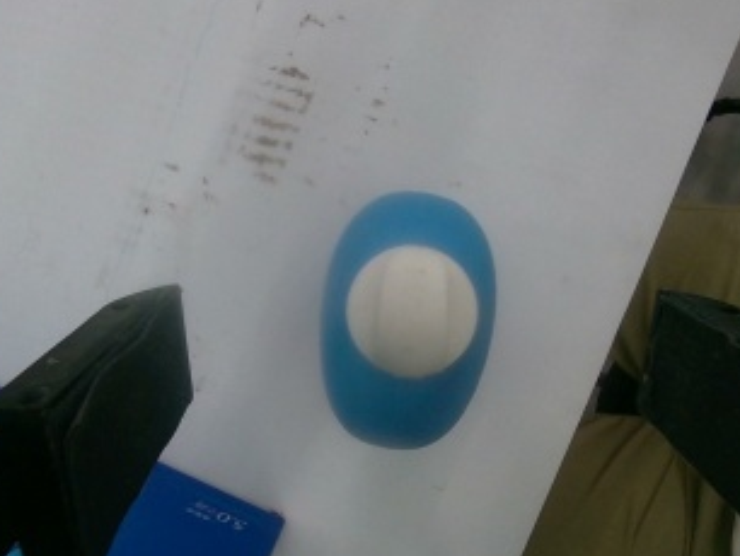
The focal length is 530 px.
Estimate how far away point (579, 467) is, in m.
0.433
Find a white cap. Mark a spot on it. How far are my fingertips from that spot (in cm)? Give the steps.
Where the fingertips would meet: pixel (405, 308), depth ≈ 11.4 cm
White cap: pixel (412, 310), depth ≈ 12.6 cm
Forward = object depth − fingertip depth = 12.6 − 11.4 = 1.2 cm
Right of the fingertips ≈ 0.3 cm
Down from the fingertips ≈ 0.1 cm
Distance = √(forward² + right² + down²) = √(1.2² + 0.3² + 0.1²) = 1.2 cm
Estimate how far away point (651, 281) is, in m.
0.438
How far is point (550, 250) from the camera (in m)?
0.313
